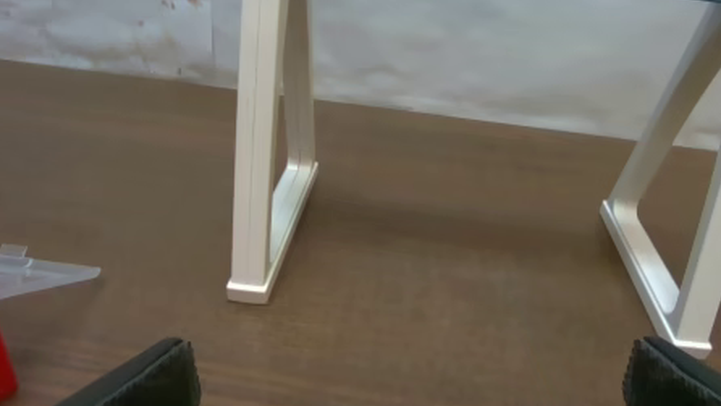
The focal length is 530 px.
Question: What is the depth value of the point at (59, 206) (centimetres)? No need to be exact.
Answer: About 42cm

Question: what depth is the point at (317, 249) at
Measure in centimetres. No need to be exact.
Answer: About 39cm

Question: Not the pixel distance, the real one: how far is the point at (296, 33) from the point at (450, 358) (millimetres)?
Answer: About 235mm

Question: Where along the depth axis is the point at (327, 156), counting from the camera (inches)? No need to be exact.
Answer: About 20in

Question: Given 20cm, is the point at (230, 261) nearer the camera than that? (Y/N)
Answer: N

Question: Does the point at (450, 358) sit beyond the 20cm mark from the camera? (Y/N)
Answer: Y

